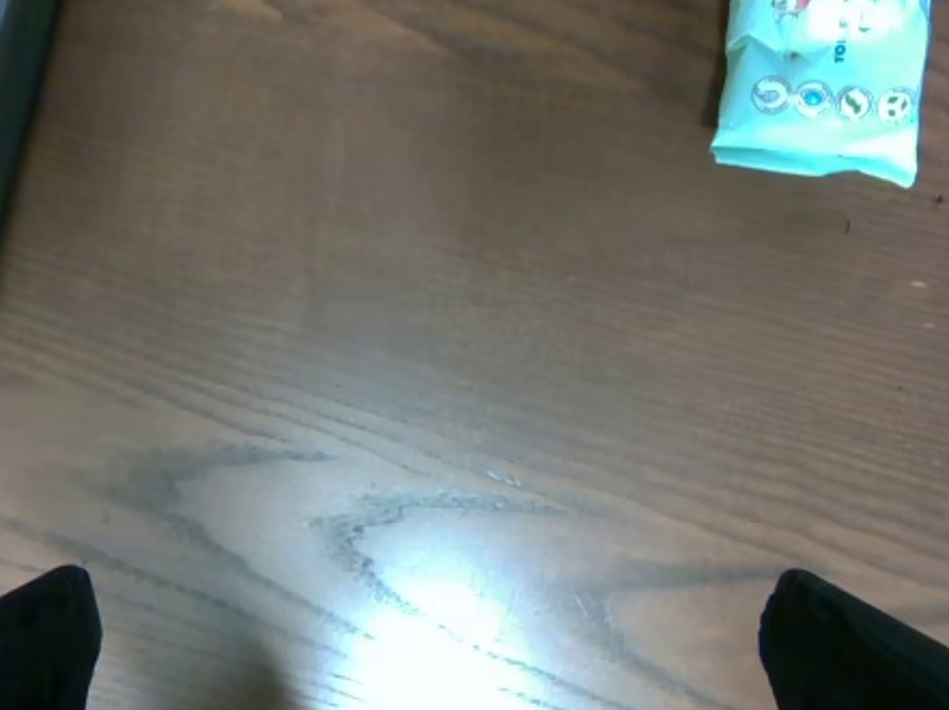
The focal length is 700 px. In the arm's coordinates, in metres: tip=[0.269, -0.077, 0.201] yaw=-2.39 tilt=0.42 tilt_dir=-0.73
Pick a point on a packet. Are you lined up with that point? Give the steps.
Packet: at (829, 35)
Where the gripper would land: (439, 419)
Error right in the picture ≈ 0.144 m
Error up in the picture ≈ 0.150 m
Picture right, in the arm's axes = (cos(yaw), sin(yaw)) = (cos(-2.39), sin(-2.39)) = (-0.731, -0.683)
Picture up, in the arm's axes = (-sin(yaw), cos(yaw)) = (0.683, -0.731)
Move = error right * picture right + error up * picture up = 0.144 * (-0.731, -0.683) + 0.150 * (0.683, -0.731) = (-0.003, -0.208) m
New position = tip + move = (0.269, -0.077) + (-0.003, -0.208) = (0.266, -0.285) m
Length of the move = sqrt((-0.003)^2 + (-0.208)^2) = 0.208 m
Lined up (within 0.02 m)? 0.208 >= 0.02, so no
